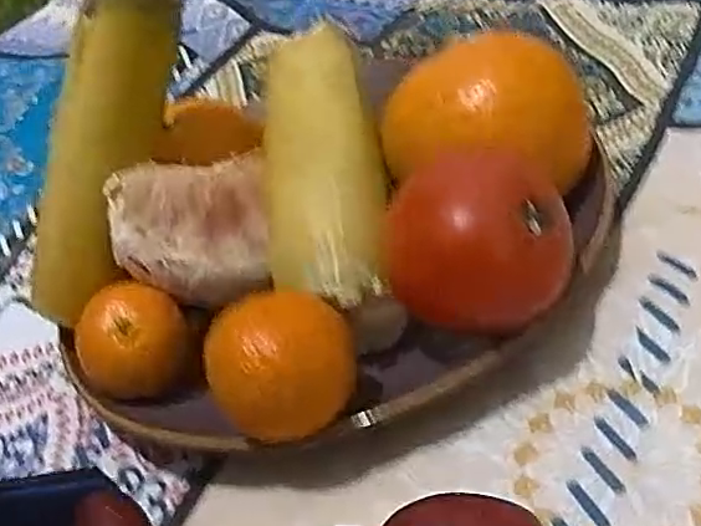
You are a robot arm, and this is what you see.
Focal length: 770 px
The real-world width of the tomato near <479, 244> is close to 4.8 cm.
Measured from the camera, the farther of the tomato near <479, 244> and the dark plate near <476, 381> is the dark plate.
